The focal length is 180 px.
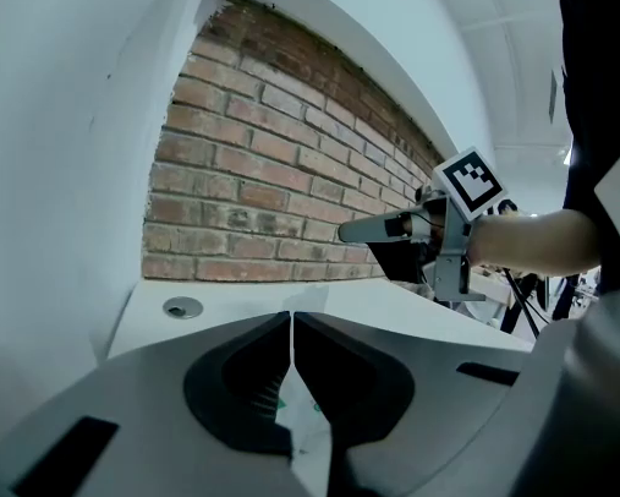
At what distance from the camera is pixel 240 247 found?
39.4cm

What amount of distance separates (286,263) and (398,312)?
32.4cm

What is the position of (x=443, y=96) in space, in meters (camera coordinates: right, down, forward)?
(0.596, -0.627, 0.550)

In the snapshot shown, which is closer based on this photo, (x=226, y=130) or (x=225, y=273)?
(x=226, y=130)

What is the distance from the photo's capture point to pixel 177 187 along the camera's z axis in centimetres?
28.4

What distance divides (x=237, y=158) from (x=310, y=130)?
0.678 feet

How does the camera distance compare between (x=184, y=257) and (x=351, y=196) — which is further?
(x=351, y=196)

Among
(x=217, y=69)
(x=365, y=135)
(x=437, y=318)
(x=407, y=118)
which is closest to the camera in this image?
(x=217, y=69)

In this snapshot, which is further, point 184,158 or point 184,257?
point 184,257

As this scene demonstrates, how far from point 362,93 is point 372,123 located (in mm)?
105

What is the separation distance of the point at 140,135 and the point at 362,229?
0.338m

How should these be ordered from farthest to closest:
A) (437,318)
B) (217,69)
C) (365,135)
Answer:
(365,135) > (437,318) > (217,69)

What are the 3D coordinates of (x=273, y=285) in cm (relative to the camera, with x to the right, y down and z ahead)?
(-9.2, 9.6, 46.3)

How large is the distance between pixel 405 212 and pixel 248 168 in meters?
0.316

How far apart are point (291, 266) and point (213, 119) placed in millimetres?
394

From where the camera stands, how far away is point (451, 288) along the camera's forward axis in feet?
0.569

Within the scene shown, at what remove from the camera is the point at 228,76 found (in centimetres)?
26.4

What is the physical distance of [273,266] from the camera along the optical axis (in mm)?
459

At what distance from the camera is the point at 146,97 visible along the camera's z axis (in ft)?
0.476

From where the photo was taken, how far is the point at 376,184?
0.619 meters

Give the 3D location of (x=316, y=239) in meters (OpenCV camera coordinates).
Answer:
(0.017, -0.026, 0.517)

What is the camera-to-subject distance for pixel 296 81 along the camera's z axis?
1.152 ft

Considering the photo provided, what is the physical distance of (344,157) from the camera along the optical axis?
0.503 m
